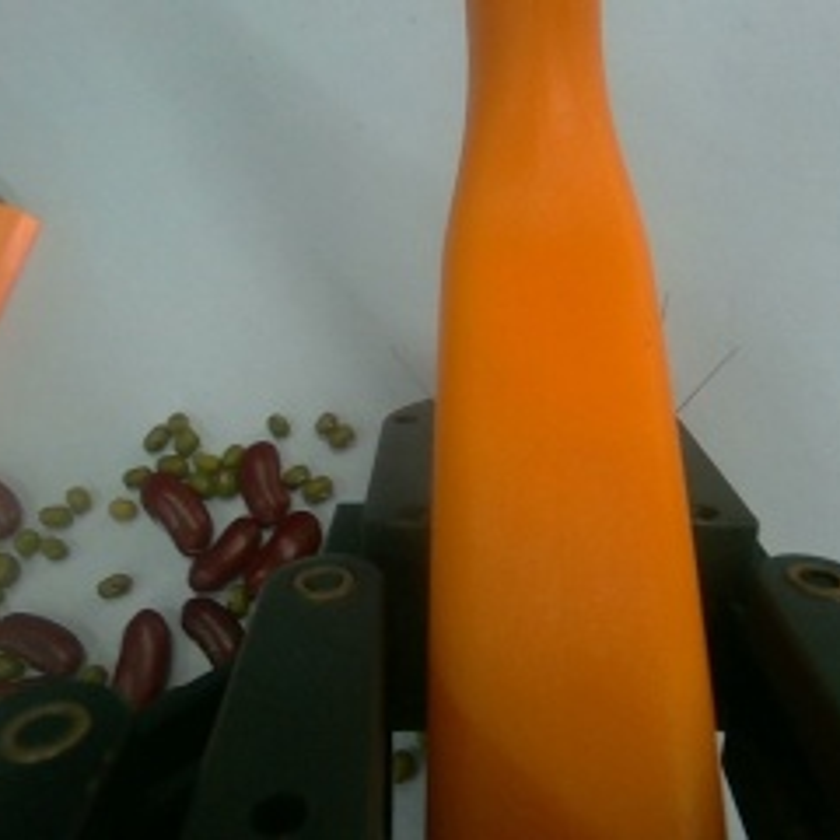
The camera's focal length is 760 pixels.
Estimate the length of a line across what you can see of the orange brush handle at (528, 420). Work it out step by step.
Actual span ≈ 2.4 cm
Edge pixels: (439, 420), (673, 420)
Span in the image = 673 - 439 = 234 px
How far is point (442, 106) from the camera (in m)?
0.17
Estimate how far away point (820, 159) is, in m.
0.17
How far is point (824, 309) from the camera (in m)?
0.15
